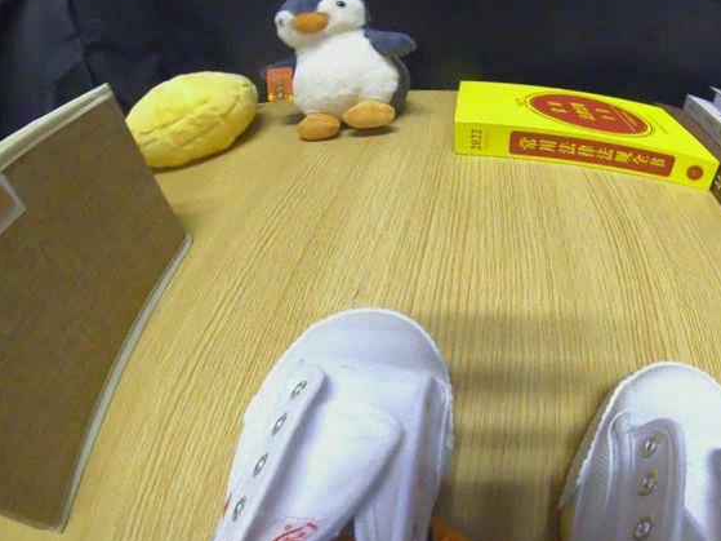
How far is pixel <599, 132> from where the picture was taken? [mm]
332 mm
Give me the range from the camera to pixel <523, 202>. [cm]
31.1 cm
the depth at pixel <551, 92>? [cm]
42.9 cm
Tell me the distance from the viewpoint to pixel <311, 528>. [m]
0.095 m
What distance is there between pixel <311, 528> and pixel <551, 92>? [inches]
20.7 in
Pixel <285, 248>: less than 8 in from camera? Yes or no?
no
